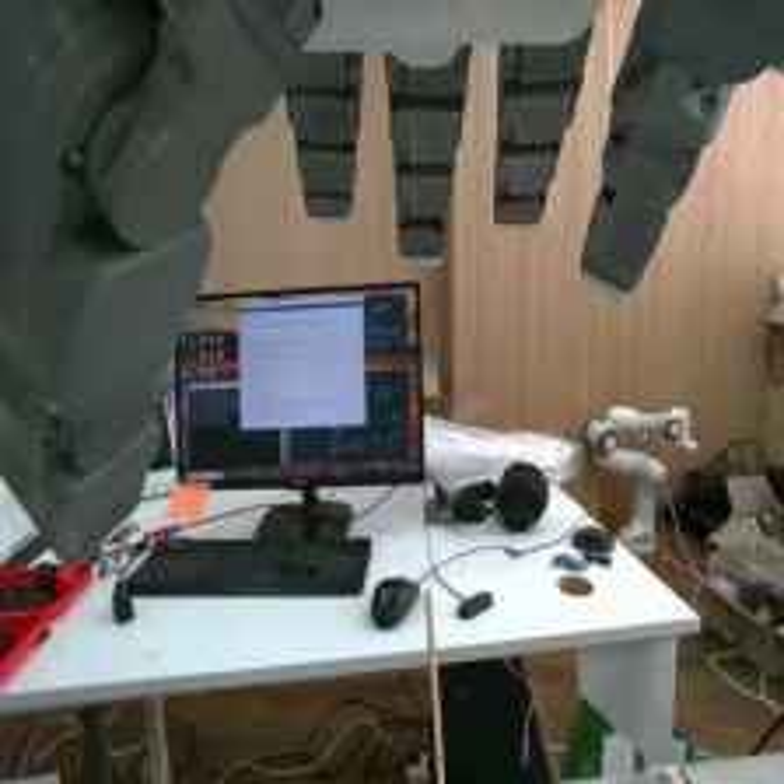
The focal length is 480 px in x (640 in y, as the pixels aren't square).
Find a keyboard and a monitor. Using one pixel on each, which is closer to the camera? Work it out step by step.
Keyboard: pixel (250, 565), depth ≈ 88.2 cm
Monitor: pixel (302, 386), depth ≈ 101.4 cm
Depths: 88.2 < 101.4
Closer to the camera: keyboard
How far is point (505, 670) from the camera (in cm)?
109.1
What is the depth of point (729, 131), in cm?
260.3
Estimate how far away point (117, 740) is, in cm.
157.2
